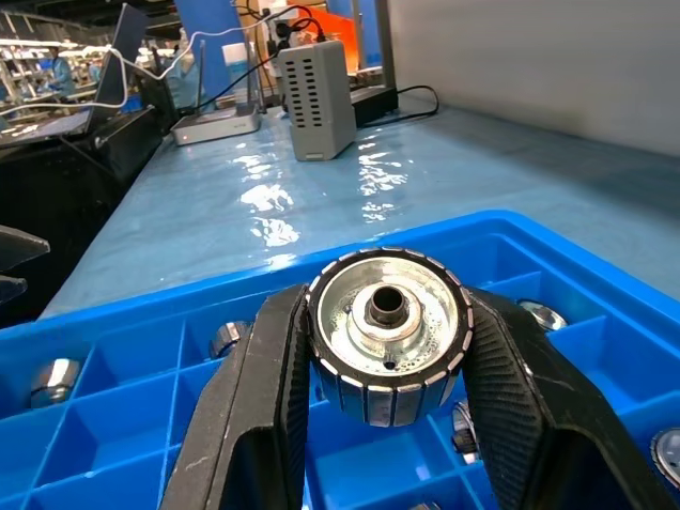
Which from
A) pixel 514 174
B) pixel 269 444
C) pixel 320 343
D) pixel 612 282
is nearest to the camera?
pixel 269 444

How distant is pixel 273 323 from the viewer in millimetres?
79

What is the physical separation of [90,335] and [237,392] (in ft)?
0.740

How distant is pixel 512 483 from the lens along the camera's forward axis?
67 millimetres

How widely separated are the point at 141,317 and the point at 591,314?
0.249 metres

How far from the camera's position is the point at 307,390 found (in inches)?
3.08

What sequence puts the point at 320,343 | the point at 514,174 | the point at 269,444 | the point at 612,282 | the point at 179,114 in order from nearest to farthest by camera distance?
the point at 269,444 → the point at 320,343 → the point at 612,282 → the point at 514,174 → the point at 179,114

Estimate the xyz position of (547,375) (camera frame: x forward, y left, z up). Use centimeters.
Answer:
(6.5, -3.2, -1.9)

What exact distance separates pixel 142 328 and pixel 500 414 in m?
0.231

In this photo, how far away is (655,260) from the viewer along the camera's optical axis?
0.302 metres

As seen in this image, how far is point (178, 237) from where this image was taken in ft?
1.575

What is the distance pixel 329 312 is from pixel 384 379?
0.019m

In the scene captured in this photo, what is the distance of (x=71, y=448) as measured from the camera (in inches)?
7.64

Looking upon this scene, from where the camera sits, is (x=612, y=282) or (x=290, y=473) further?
(x=612, y=282)

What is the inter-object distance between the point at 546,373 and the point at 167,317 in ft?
0.755

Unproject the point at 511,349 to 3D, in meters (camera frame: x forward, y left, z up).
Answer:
(0.070, -0.028, -0.016)

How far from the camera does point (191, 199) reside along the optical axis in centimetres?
60.6

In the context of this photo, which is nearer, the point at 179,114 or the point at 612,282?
the point at 612,282

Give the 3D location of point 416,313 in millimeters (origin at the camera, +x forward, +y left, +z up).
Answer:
(83, -15, -12)

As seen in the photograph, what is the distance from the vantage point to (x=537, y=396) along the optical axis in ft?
0.204

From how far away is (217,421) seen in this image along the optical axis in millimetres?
60

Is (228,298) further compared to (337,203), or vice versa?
(337,203)
